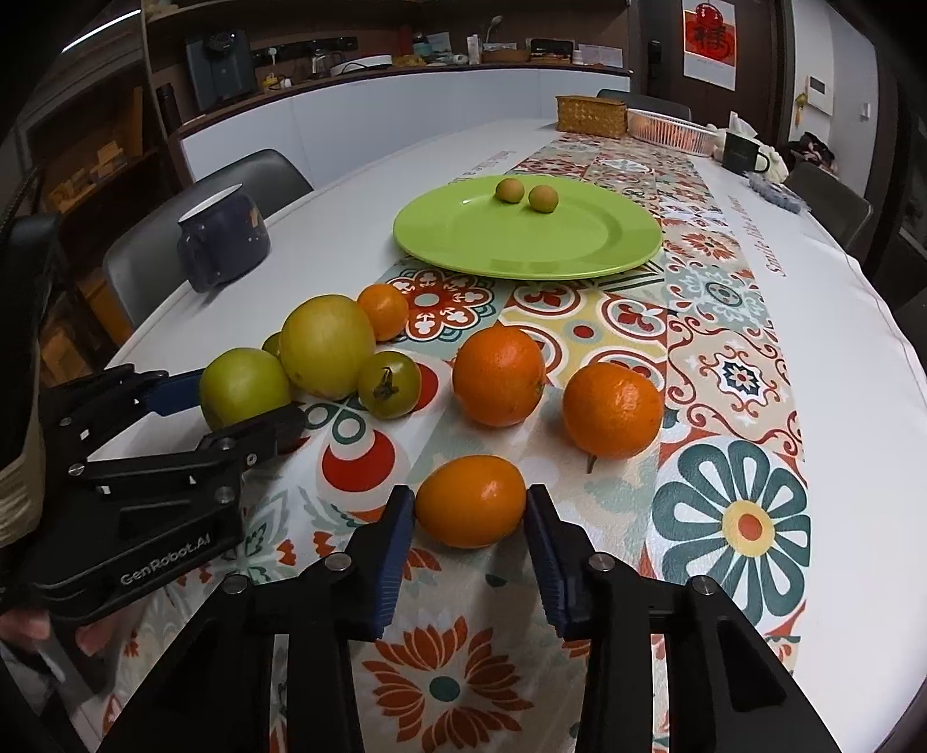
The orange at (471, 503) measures 3.6 cm across.
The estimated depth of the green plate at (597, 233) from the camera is 25.9 cm.
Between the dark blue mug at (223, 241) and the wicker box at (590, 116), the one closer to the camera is the dark blue mug.
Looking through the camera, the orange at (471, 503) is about 10.6 cm away.
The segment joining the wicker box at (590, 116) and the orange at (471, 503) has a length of 89.5 cm.
